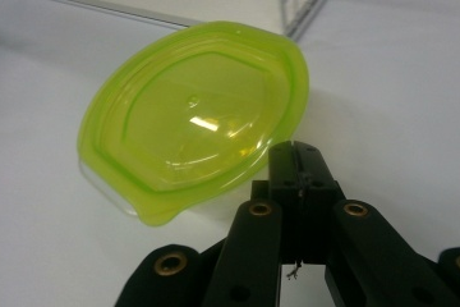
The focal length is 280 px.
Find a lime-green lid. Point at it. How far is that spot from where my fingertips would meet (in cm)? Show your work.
Where the fingertips would meet: pixel (286, 169), depth ≈ 11.2 cm
Lime-green lid: pixel (201, 101), depth ≈ 13.3 cm
Forward = object depth − fingertip depth = 13.3 − 11.2 = 2.1 cm
Right of the fingertips ≈ -3.9 cm
Down from the fingertips ≈ -3.1 cm
Distance = √(forward² + right² + down²) = √(2.1² + (-3.9)² + (-3.1)²) = 5.4 cm
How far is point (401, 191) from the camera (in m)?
0.15
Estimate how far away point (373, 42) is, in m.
0.21
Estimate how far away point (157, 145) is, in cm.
13.2
